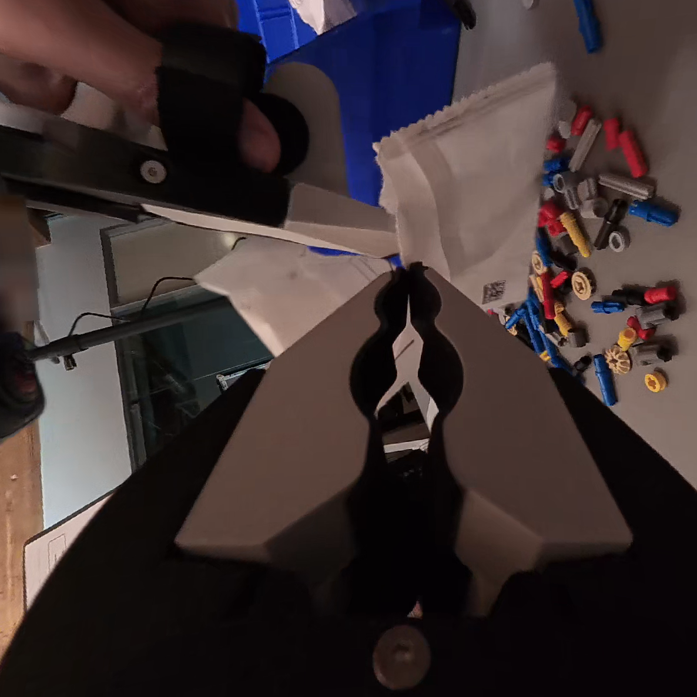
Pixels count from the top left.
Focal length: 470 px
Checking: how far is the spot at pixel <586, 238> from my camera right now (centimeters)? A rough figure will do. Just the number.
18
Checking: how far is the spot at pixel <81, 373> from my camera right now (centimeters)? A rough figure will do. Just the number.
448
Checking: how far is the spot at pixel <679, 482> from my camera right now (centimeters)? A rough figure will do. Just the number.
7
Checking: how far is the spot at pixel <87, 634> from my camera right now (centimeters)? A rough figure will do. Just the number.
6
